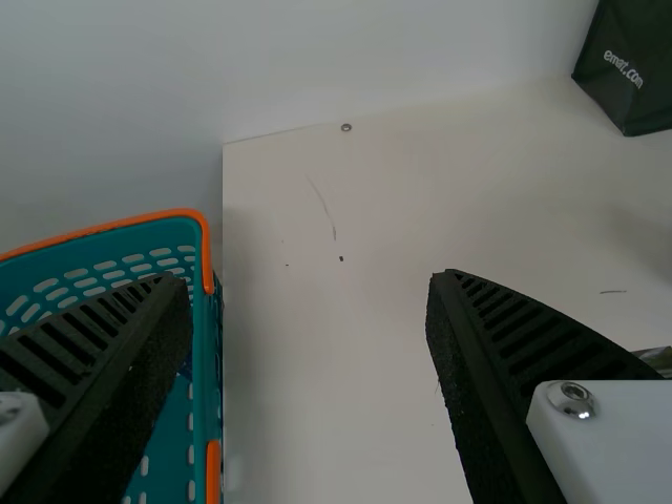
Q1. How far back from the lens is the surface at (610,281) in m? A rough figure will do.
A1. I'd estimate 0.38 metres.

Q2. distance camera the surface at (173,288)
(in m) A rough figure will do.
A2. That's 0.11 metres.

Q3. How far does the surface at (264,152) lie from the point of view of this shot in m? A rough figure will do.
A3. Close to 0.54 metres.

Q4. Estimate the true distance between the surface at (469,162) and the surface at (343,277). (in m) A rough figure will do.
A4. Roughly 0.21 metres in a straight line.

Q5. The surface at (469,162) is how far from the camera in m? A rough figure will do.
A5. The depth is 0.48 metres.

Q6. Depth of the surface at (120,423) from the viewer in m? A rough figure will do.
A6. The depth is 0.08 metres.

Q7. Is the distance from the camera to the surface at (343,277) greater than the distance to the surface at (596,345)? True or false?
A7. True

